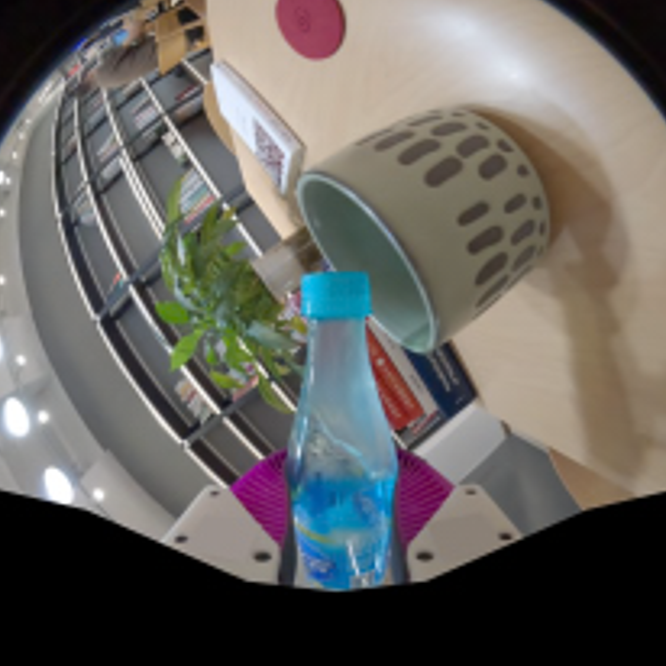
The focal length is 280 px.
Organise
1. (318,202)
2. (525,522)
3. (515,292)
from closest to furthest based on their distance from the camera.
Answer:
(318,202), (515,292), (525,522)

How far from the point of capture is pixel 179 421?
180.2 centimetres

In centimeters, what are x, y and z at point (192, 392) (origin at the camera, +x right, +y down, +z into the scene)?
(-97.5, 41.1, 175.6)

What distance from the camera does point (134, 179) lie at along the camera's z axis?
4.537ft

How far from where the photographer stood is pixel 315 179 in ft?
0.325

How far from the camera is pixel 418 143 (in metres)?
0.077

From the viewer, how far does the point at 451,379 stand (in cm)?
31.7

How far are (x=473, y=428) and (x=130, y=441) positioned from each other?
2919mm

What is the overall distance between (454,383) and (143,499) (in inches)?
114.84

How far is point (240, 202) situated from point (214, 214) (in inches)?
57.07

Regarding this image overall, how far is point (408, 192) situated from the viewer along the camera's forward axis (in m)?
0.074

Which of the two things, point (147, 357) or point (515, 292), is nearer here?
point (515, 292)

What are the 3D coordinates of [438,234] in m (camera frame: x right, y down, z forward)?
(0.030, -0.029, 0.074)

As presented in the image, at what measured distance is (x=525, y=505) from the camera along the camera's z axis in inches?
52.80

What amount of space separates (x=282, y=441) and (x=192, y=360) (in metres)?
0.918

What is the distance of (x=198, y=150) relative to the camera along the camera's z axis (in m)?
1.689

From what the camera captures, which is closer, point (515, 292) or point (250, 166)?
point (515, 292)

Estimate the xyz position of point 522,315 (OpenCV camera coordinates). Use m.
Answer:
(0.132, -0.013, 0.165)

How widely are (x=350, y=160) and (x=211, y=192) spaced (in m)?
1.876

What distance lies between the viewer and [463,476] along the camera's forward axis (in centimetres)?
200.0

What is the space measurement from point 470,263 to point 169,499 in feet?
9.779

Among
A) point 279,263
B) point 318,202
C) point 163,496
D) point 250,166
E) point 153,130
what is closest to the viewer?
point 318,202

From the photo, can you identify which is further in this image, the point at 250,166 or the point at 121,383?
the point at 121,383
